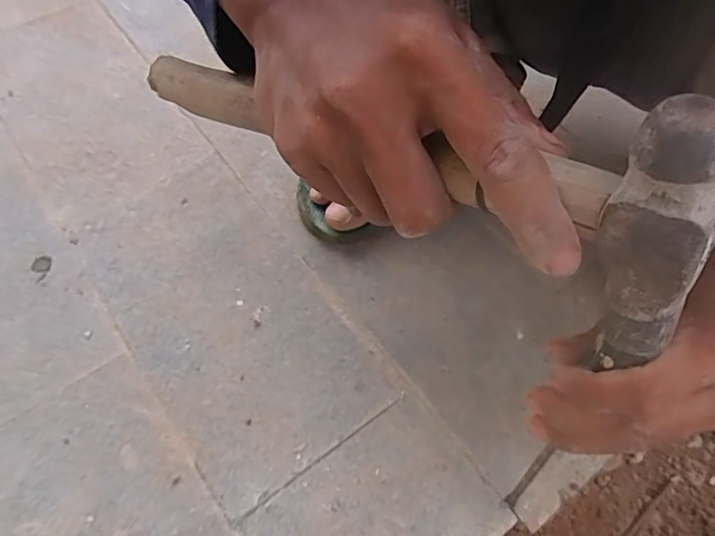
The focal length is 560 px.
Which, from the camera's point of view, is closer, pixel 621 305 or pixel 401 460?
pixel 621 305

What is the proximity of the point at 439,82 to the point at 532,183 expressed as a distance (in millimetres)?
43

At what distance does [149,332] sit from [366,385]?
0.177 metres

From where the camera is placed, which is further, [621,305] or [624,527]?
[624,527]

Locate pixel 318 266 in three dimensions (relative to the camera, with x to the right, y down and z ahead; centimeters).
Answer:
(-3.3, -0.1, 48.4)

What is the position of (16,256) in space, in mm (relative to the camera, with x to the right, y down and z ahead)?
(-288, -10, 500)

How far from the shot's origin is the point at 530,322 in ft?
1.479

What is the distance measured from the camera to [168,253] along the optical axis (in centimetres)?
49.9

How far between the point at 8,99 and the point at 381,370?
48.2cm

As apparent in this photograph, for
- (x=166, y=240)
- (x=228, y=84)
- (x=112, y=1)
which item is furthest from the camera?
(x=112, y=1)

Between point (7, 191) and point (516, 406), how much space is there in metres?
0.488

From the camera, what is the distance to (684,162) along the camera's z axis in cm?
13.8

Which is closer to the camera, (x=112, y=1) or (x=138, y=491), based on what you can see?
(x=138, y=491)

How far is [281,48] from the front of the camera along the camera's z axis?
21.2 centimetres

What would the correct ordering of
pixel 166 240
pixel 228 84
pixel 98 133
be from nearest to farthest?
pixel 228 84 → pixel 166 240 → pixel 98 133

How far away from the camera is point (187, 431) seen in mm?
412

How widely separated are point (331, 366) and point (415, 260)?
0.118 metres

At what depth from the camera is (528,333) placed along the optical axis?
0.445m

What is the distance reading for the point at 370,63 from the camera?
176 millimetres

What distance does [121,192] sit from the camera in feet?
1.758

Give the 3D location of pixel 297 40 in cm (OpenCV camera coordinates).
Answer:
(-2.1, -8.2, 20.5)

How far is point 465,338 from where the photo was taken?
442 millimetres

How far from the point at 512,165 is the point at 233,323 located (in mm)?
333
